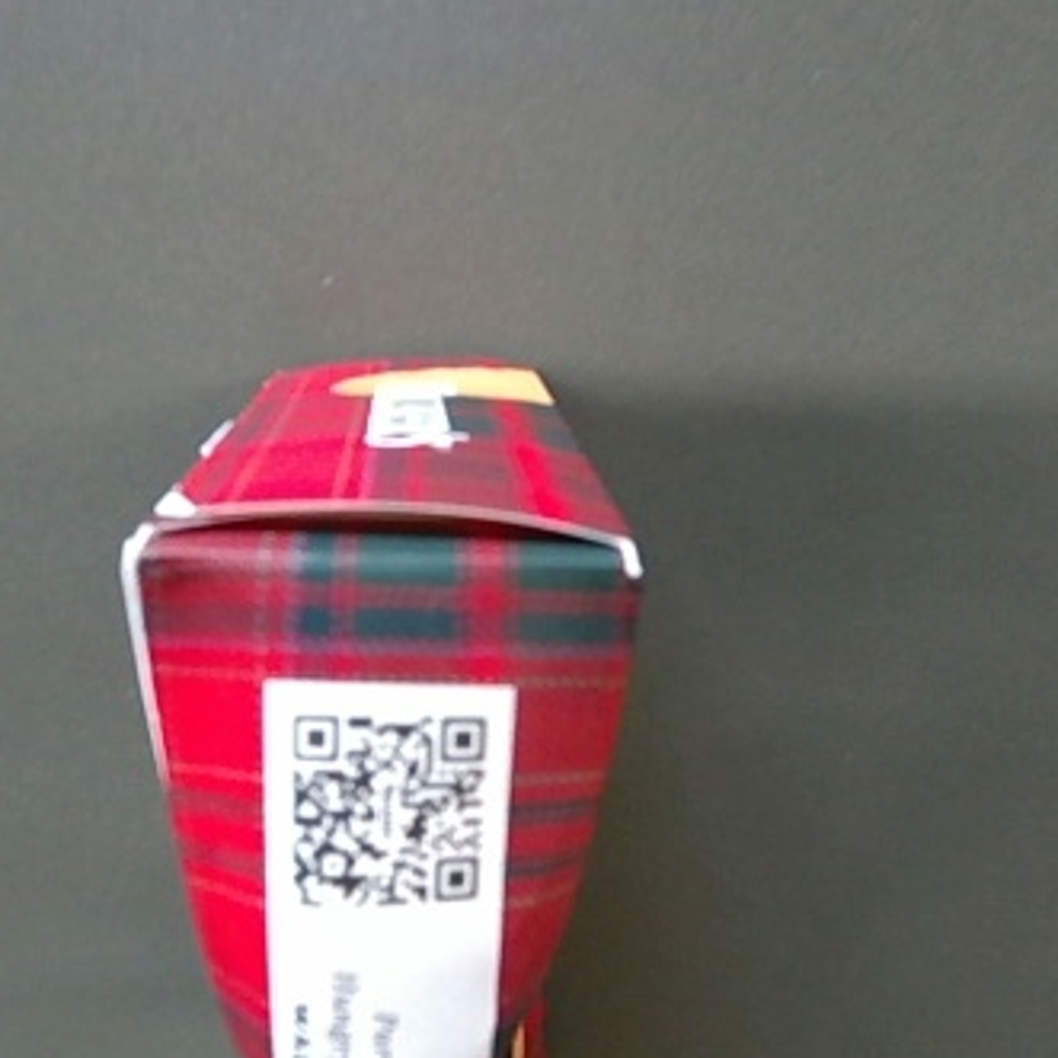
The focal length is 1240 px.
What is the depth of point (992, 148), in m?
0.181
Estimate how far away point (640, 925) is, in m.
0.224
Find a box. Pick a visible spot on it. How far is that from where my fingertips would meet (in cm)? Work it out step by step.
Where the fingertips would meet: pixel (386, 1021), depth ≈ 16.3 cm
Box: pixel (381, 592), depth ≈ 9.2 cm
Ahead = object depth - fingertip depth = 9.2 - 16.3 = -7.1 cm
Right of the fingertips ≈ 0.5 cm
Down from the fingertips ≈ -5.5 cm
Straight-line distance = √(ahead² + right² + down²) = √((-7.1)² + 0.5² + (-5.5)²) = 9.0 cm
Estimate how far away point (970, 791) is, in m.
0.214
